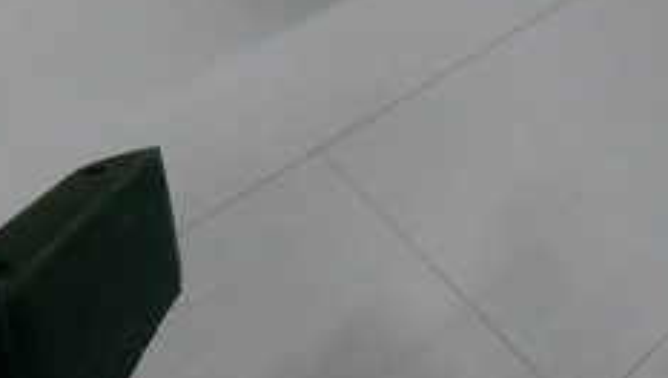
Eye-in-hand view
How far would I have to move to get from the point at x=480, y=247 to the point at x=557, y=345 in a straight line in m? Use a full sentence.
Answer: A straight line from the point at x=480, y=247 to the point at x=557, y=345 would be 0.030 m long.
What is the distance between the camera and the point at x=557, y=345 in m? Use a full sentence.
Answer: Judging by eye, the point at x=557, y=345 is 0.134 m from the camera.
closer to camera: the point at x=216, y=121 or the point at x=540, y=236? Use a full sentence.
Answer: Of the point at x=216, y=121 and the point at x=540, y=236, the camera is closer to the point at x=540, y=236.
Along the camera's optical axis, how much farther is the point at x=242, y=130 than the point at x=84, y=339 in m? Use a full sentence.
Answer: Relative to the point at x=84, y=339, the point at x=242, y=130 is further back by 0.098 m.
How far from the camera would you say the point at x=480, y=247 is in m? Use a full sentence.
Answer: The point at x=480, y=247 is at a depth of 0.150 m.
